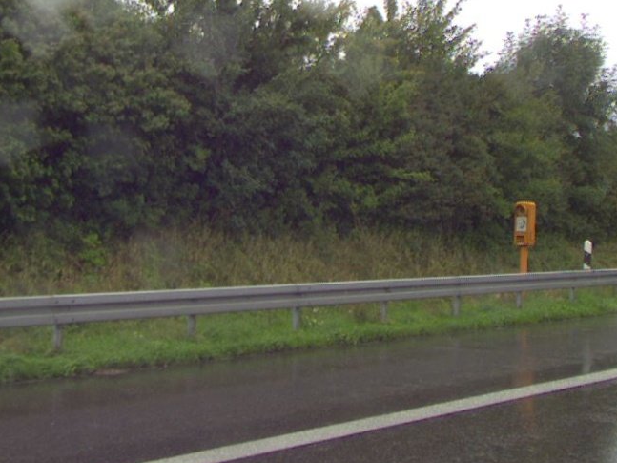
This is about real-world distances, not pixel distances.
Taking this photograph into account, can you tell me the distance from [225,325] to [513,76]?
15.5 m

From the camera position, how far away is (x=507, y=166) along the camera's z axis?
24.7m

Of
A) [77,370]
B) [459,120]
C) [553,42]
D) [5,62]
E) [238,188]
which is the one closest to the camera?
[77,370]

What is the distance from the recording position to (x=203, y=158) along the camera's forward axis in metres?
17.9

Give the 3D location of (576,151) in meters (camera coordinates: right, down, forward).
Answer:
(7.41, -2.17, 28.26)

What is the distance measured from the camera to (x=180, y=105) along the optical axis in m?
15.9

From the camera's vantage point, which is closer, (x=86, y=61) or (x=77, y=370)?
(x=77, y=370)

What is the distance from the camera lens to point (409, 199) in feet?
74.8

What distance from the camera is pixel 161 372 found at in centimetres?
1068

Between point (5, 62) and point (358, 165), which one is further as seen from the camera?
point (358, 165)

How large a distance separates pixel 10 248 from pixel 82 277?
1.32 m

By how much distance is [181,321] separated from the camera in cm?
1216

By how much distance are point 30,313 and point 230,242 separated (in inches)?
330

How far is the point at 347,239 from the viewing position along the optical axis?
67.2 ft

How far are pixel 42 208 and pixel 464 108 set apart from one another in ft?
38.6

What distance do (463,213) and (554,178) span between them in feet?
7.09

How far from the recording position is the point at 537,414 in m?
19.7

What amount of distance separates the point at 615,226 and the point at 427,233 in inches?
376

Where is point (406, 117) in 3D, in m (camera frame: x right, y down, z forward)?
(2.11, -2.44, 21.70)

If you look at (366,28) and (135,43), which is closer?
(135,43)

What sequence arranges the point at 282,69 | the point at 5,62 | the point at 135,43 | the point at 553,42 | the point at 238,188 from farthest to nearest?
the point at 553,42
the point at 282,69
the point at 238,188
the point at 135,43
the point at 5,62

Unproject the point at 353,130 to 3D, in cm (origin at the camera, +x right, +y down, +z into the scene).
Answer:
(93, -213, 2106)

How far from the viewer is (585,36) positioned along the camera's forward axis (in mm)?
28710
